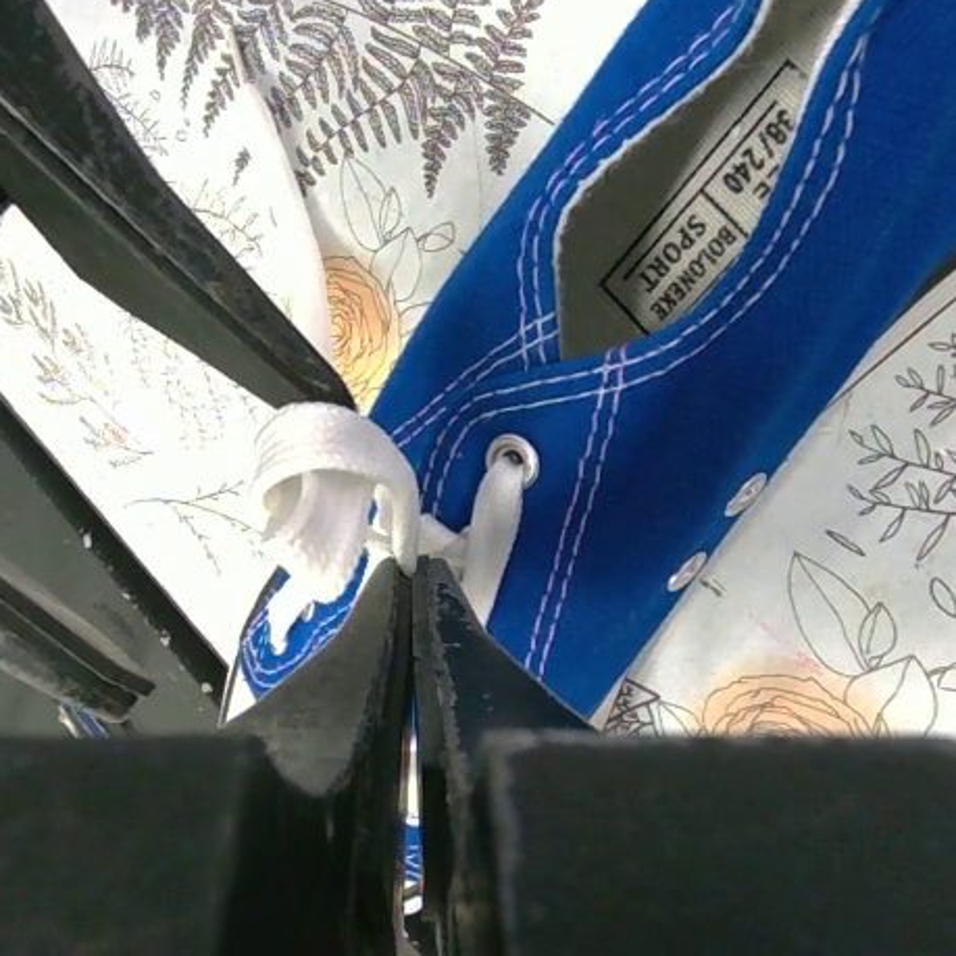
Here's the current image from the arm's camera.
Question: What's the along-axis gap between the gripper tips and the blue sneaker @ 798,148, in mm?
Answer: 13 mm

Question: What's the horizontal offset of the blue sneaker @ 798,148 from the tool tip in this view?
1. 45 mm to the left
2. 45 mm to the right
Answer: 2

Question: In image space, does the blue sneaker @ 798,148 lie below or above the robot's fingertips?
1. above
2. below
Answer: 1

